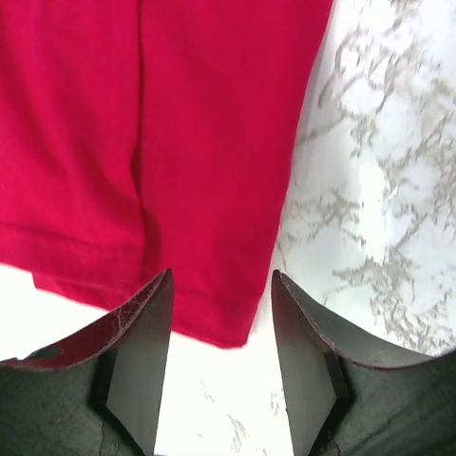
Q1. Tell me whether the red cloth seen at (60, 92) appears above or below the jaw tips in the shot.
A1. above

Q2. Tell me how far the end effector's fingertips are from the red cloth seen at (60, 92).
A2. 122 millimeters

